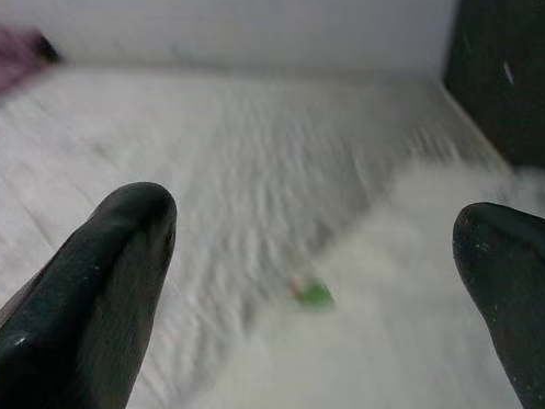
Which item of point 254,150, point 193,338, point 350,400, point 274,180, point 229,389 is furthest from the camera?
point 254,150

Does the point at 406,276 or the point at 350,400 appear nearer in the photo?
the point at 350,400

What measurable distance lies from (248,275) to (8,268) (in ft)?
1.18

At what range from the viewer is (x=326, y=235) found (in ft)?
2.47

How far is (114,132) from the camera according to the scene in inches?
41.63

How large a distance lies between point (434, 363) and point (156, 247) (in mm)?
331

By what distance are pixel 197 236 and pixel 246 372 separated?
365 millimetres

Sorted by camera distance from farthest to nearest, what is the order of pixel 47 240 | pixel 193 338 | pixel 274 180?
pixel 274 180, pixel 47 240, pixel 193 338

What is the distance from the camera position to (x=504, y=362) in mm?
86

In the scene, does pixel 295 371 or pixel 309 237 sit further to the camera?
pixel 309 237

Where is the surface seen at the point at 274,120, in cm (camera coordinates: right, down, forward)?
(0.6, -21.7, 113.1)

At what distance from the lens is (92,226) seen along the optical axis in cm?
7.9

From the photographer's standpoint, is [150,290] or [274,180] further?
[274,180]

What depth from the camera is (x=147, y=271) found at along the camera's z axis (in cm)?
8.8

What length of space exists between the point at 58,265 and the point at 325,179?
2.759 feet

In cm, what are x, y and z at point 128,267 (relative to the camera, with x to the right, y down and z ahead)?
(-2.4, 1.0, 7.6)

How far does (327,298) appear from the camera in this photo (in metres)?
0.44

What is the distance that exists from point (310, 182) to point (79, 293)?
832 mm

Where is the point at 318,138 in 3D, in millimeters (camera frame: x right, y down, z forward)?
(109, -157, 1045)

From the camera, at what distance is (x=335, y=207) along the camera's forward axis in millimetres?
818

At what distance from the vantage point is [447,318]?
1.274ft

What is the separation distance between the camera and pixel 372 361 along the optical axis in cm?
37.2

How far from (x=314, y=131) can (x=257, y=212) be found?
14.42 inches
